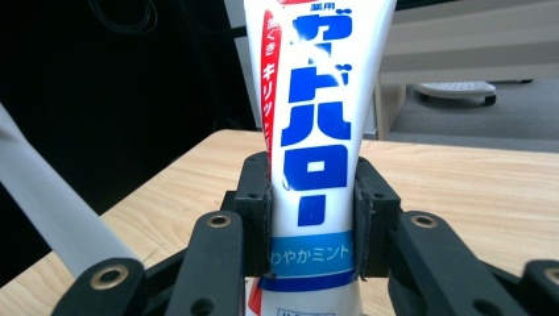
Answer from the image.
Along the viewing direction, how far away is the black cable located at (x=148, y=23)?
123.2 cm.
